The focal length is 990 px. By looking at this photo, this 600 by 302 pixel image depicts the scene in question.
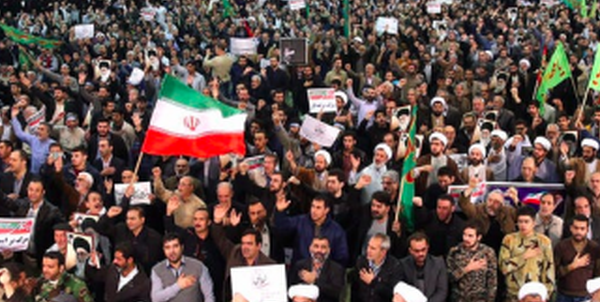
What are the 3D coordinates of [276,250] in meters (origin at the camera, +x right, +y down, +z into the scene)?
(-0.18, 0.75, 7.48)

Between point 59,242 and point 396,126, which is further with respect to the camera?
point 396,126

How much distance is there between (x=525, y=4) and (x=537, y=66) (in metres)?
8.91

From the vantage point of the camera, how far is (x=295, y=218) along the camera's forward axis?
7.28m

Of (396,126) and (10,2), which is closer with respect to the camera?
(396,126)

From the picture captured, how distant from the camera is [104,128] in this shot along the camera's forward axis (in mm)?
9752

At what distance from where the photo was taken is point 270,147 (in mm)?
10340

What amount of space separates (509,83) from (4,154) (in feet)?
21.2

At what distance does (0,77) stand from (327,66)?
15.9 feet

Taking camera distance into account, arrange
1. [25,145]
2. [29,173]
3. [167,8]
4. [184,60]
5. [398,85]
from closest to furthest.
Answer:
[29,173]
[25,145]
[398,85]
[184,60]
[167,8]

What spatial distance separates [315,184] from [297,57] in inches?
289

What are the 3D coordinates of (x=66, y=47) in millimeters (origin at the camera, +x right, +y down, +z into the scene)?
(-4281, -1891, 18470)

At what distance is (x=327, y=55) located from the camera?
1646 centimetres

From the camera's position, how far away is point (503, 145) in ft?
29.9

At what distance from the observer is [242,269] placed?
5867mm

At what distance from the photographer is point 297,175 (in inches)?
339

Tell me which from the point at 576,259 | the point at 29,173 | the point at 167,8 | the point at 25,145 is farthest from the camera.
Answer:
the point at 167,8

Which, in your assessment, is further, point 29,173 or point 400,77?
point 400,77

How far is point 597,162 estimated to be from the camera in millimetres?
8391

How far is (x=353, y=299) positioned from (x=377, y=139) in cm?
372

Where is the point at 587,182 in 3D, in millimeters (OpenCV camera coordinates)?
(2407, 266, 8236)

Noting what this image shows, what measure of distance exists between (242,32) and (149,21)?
273cm

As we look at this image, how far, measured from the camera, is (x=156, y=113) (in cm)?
770
